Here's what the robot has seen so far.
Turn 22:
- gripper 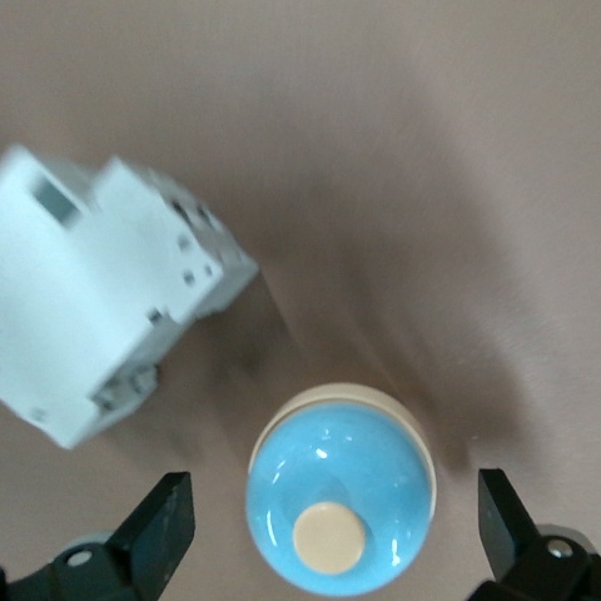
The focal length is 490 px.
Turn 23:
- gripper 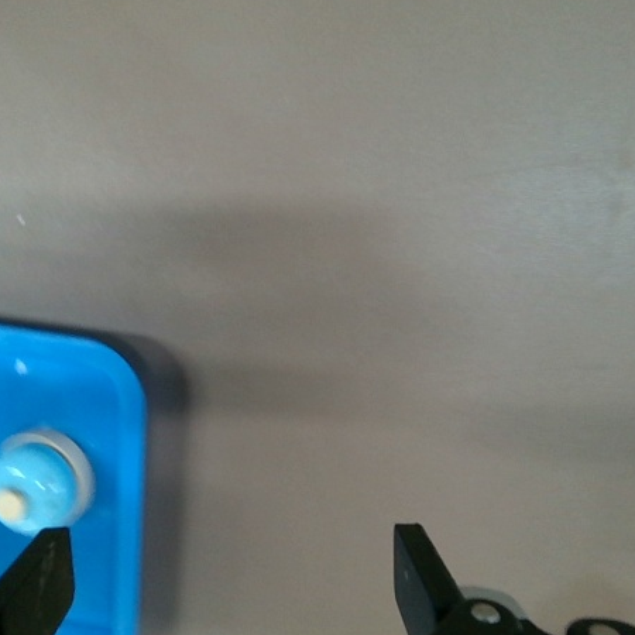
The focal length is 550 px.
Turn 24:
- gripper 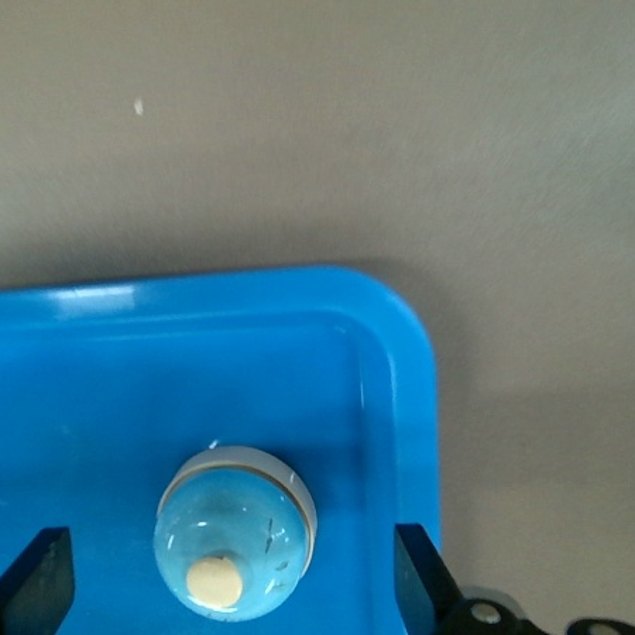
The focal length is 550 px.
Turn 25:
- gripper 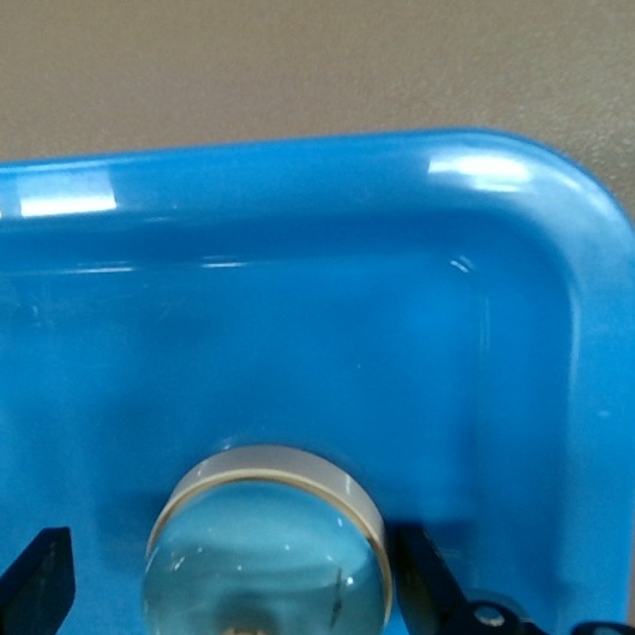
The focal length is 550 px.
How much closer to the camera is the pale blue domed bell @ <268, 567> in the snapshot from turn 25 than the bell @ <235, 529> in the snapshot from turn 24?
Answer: 0.077 m.
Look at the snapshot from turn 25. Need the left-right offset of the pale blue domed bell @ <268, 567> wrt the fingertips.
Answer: Right by 0.010 m.
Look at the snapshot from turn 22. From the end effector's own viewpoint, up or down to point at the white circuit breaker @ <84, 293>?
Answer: Up.
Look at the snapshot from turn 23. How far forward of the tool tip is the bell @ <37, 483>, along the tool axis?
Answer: 0.157 m.
